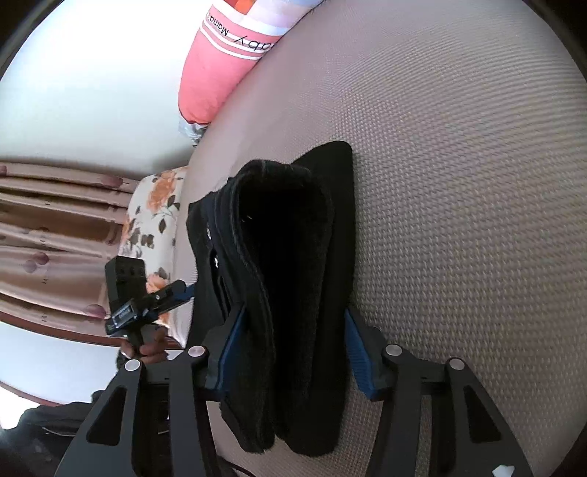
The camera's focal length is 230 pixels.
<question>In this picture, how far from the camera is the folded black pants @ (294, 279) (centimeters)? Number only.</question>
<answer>11.8</answer>
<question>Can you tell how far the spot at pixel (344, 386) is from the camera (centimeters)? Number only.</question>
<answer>10.3</answer>
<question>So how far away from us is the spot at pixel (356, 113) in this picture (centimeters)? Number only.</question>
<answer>12.6</answer>
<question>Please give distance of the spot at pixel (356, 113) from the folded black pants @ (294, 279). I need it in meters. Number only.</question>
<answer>0.113</answer>
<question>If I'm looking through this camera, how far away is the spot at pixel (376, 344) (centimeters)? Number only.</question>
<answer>7.9</answer>
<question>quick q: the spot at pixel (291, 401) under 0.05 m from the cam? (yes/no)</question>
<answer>no</answer>
